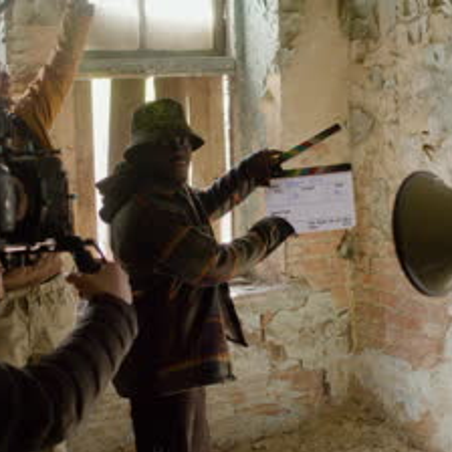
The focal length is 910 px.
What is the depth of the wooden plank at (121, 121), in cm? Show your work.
Endpoints: (115, 78), (112, 167)
True size ≈ 38.6 cm
Size in the image = √((115 - 112)² + (167 - 78)²) = 89 px
Depth = focal length · true size / size in the image = 910 · 38.6 / 89 = 394.7 cm
